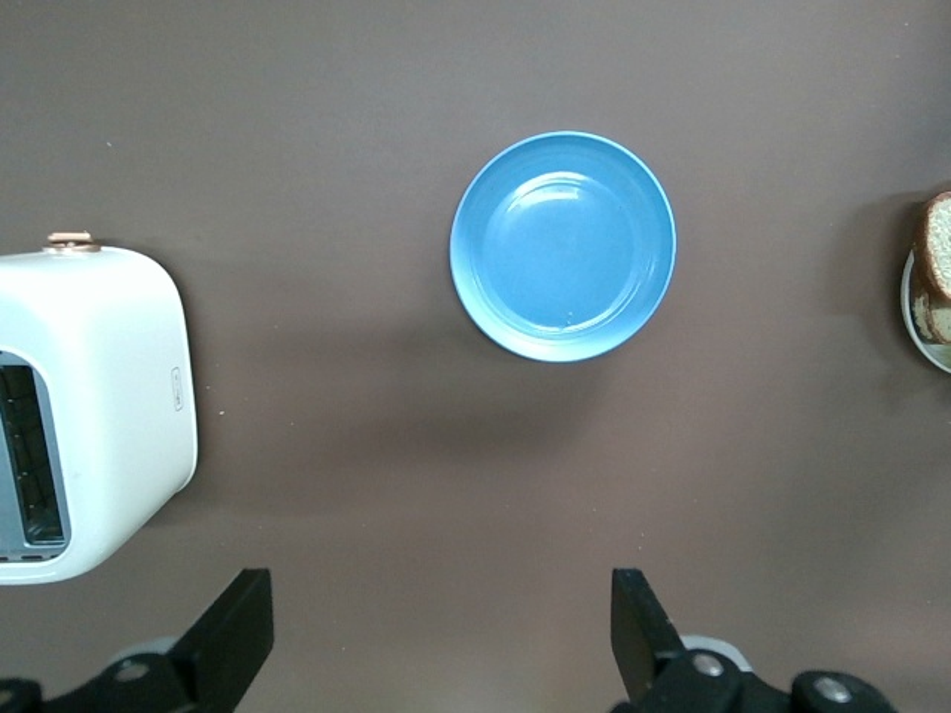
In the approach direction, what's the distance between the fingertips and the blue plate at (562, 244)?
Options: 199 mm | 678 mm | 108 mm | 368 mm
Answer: 368 mm
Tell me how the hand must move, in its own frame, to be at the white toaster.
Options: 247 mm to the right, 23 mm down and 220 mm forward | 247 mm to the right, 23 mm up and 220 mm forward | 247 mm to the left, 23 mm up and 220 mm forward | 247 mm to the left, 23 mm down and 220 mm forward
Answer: 247 mm to the left, 23 mm up and 220 mm forward
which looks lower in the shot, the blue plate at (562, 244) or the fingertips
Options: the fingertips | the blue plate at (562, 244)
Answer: the fingertips
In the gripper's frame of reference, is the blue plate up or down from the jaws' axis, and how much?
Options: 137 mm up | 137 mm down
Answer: 137 mm up
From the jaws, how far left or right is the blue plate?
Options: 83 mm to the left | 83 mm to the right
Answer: 83 mm to the right
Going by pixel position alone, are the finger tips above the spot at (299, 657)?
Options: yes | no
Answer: yes
